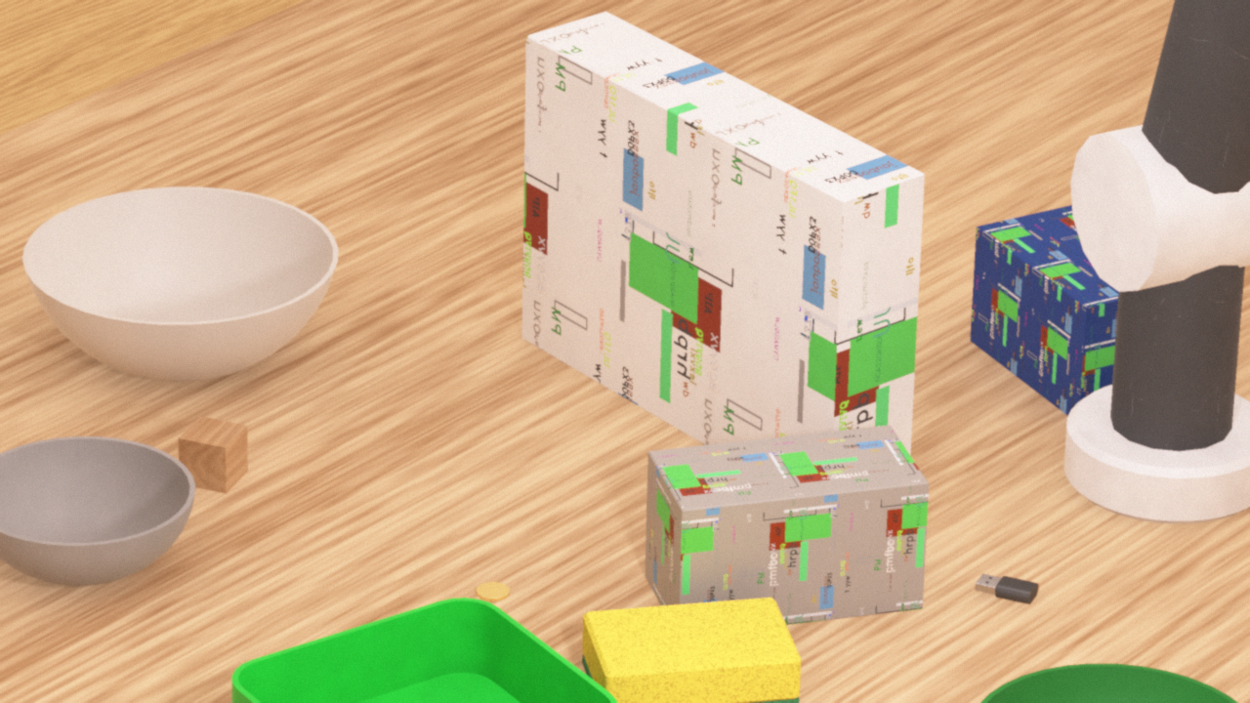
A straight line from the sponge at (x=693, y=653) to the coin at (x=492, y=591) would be 0.5 feet long.
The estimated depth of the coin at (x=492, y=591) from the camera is 9.8 feet.
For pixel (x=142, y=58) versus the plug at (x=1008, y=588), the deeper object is pixel (x=142, y=58).
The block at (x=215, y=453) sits 10.1 feet from the camera.
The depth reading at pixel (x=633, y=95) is 10.2 feet.
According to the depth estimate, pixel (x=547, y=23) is 12.0 feet from the camera.
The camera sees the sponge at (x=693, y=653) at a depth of 9.4 feet.
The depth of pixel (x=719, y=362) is 10.2 feet.
